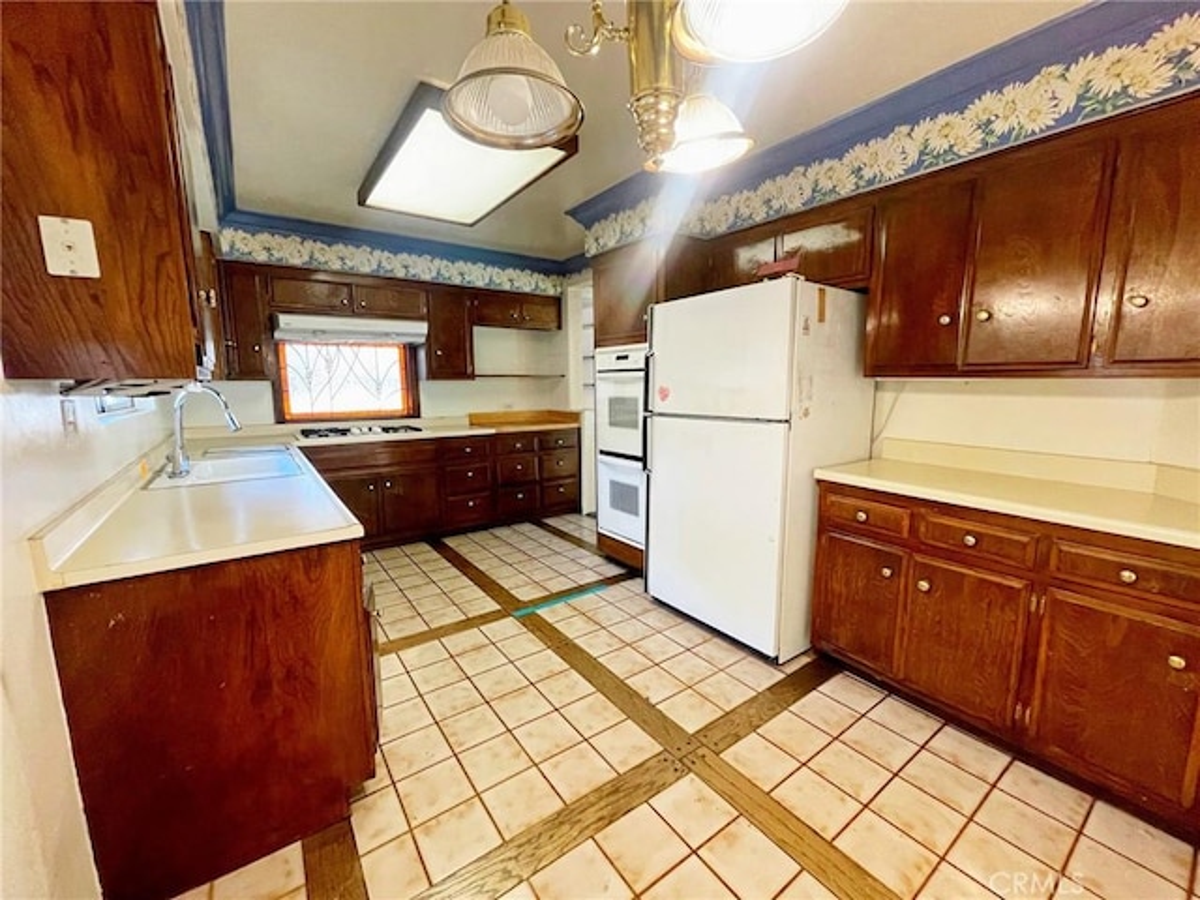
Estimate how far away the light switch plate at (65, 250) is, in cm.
97.0
